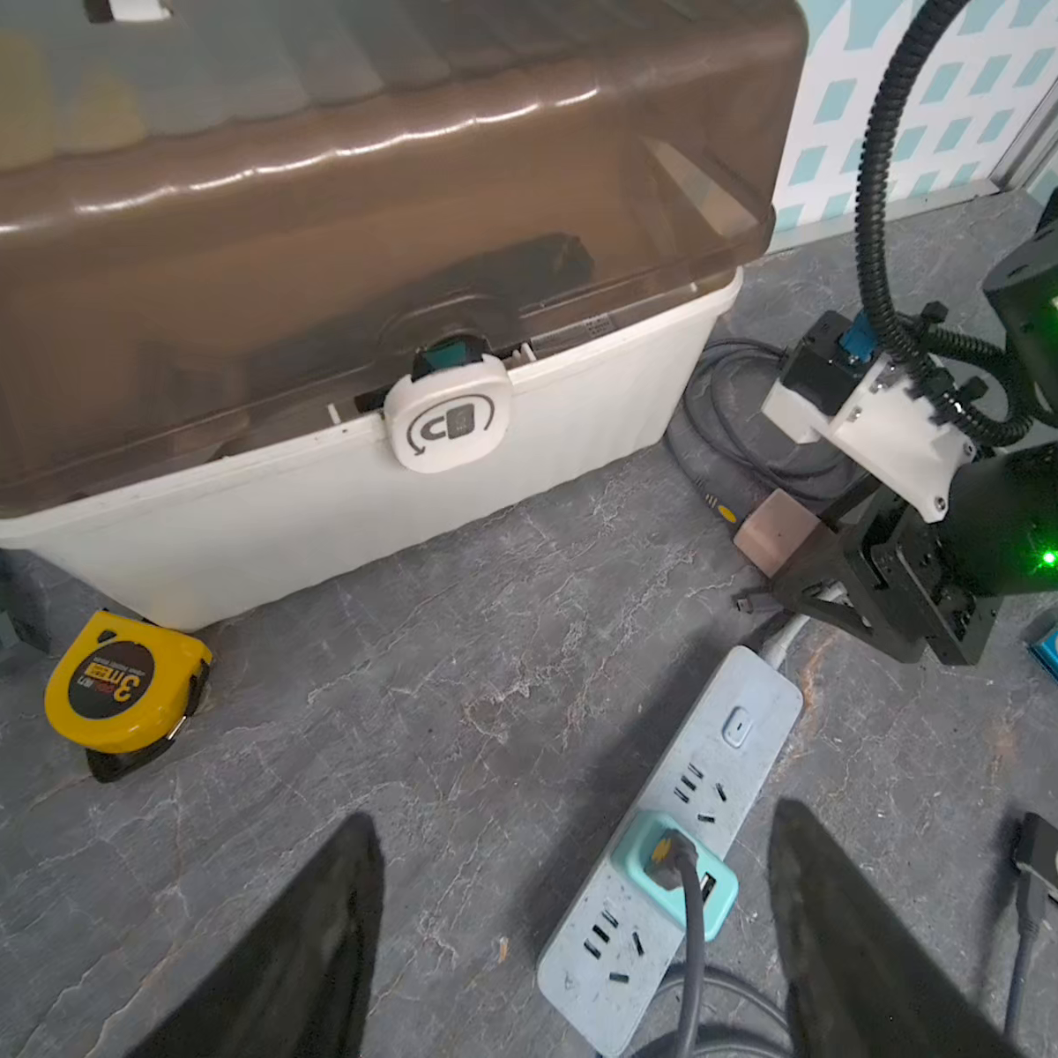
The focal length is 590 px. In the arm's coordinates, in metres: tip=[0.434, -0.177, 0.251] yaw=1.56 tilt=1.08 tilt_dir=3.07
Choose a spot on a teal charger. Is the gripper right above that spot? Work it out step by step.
Teal charger: pixel (717, 904)
Going straight down, the gripper lands at: (518, 920)
Error right in the picture ≈ 0.090 m
Error up in the picture ≈ 0.005 m
Picture right, in the arm's axes = (cos(yaw), sin(yaw)) = (cos(1.56), sin(1.56)) = (0.011, 1.000)
Picture up, in the arm's axes = (-sin(yaw), cos(yaw)) = (-1.000, 0.011)
Move = error right × picture right + error up × picture up = 0.090 × (0.011, 1.000) + 0.005 × (-1.000, 0.011) = (-0.004, 0.090) m
Goal = tip + move = (0.434, -0.177) + (-0.004, 0.090) = (0.430, -0.087) m
Length of the move = √((-0.004)² + 0.090²) = 0.090 m
Lined up (within 0.02 m)? 0.090 ≥ 0.02, so no
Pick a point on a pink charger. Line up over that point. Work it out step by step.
Pink charger: pixel (778, 540)
Going straight down, the gripper lands at: (518, 920)
Error right in the picture ≈ 0.160 m
Error up in the picture ≈ 0.195 m
Picture right, in the arm's axes = (cos(yaw), sin(yaw)) = (cos(1.56), sin(1.56)) = (0.011, 1.000)
Picture up, in the arm's axes = (-sin(yaw), cos(yaw)) = (-1.000, 0.011)
Move = error right × picture right + error up × picture up = 0.160 × (0.011, 1.000) + 0.195 × (-1.000, 0.011) = (-0.193, 0.162) m
Goal = tip + move = (0.434, -0.177) + (-0.193, 0.162) = (0.241, -0.015) m
Length of the move = √((-0.193)² + 0.162²) = 0.252 m
Lined up before moving (within 0.02 m)? 0.252 ≥ 0.02, so no
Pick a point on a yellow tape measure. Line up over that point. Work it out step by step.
Yellow tape measure: pixel (126, 681)
Going straight down, the gripper lands at: (518, 920)
Error right in the picture ≈ -0.197 m
Error up in the picture ≈ 0.092 m
Picture right, in the arm's axes = (cos(yaw), sin(yaw)) = (cos(1.56), sin(1.56)) = (0.011, 1.000)
Picture up, in the arm's axes = (-sin(yaw), cos(yaw)) = (-1.000, 0.011)
Move = error right × picture right + error up × picture up = -0.197 × (0.011, 1.000) + 0.092 × (-1.000, 0.011) = (-0.094, -0.196) m
Goal = tip + move = (0.434, -0.177) + (-0.094, -0.196) = (0.340, -0.373) m
Length of the move = √((-0.094)² + (-0.196)²) = 0.217 m
Lined up before moving (within 0.02 m)? 0.217 ≥ 0.02, so no
